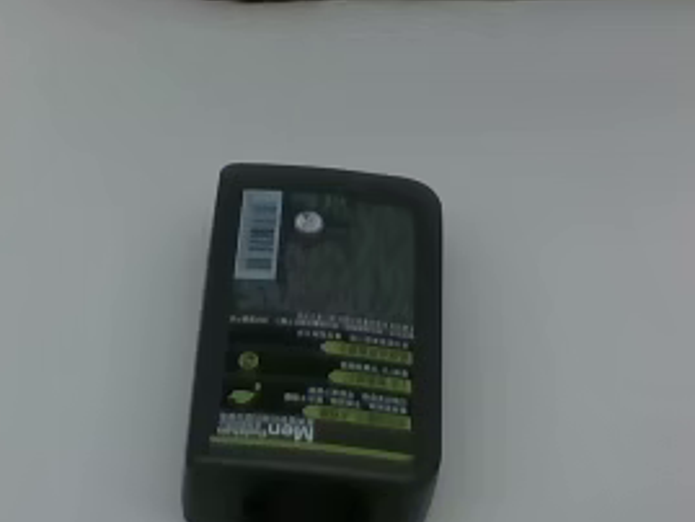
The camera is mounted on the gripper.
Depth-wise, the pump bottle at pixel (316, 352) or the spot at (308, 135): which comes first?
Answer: The pump bottle at pixel (316, 352).
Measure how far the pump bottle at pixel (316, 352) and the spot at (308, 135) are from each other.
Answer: Roughly 11.2 cm.
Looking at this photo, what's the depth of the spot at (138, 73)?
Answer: Roughly 50.6 cm.
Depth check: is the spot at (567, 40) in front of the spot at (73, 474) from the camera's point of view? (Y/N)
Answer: N.
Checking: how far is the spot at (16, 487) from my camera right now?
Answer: Roughly 40.8 cm.
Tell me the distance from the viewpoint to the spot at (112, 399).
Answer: Roughly 42.9 cm.
